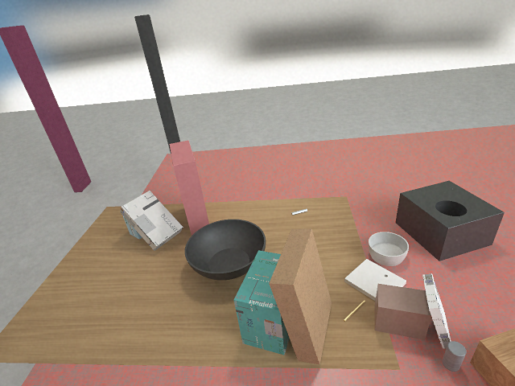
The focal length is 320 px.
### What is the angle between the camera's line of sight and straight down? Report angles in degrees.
About 59°

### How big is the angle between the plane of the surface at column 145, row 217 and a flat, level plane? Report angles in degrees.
About 39°

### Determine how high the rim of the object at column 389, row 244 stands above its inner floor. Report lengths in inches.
About 1 inch

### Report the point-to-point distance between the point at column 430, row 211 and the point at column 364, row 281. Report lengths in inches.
About 7 inches

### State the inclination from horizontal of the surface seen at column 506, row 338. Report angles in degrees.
About 0°

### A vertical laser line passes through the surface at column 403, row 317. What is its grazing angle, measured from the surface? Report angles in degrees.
About 0°

